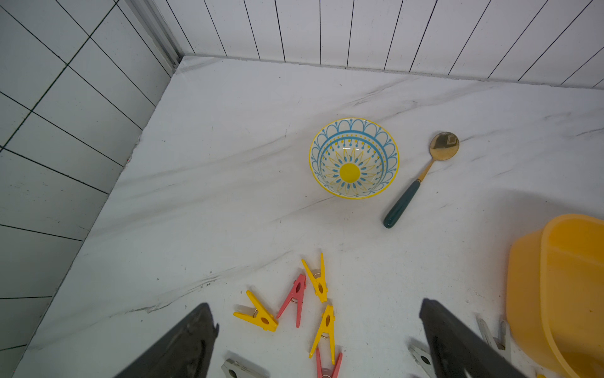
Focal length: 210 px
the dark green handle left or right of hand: right
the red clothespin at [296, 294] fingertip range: 182 mm
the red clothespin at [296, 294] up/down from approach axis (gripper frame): 139 mm down
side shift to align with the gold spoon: 210 mm right
